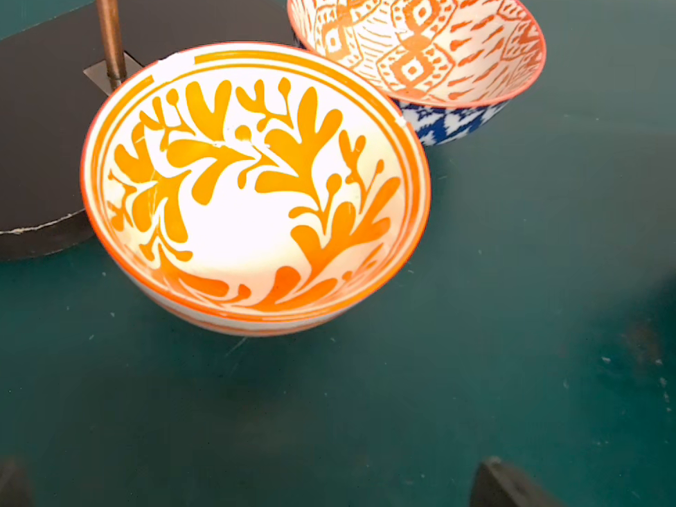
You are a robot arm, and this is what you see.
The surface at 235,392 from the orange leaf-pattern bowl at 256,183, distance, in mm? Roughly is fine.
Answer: 74
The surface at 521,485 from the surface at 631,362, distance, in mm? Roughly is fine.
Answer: 142
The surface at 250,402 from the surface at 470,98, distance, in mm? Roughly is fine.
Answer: 155
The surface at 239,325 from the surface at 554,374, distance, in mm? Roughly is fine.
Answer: 134
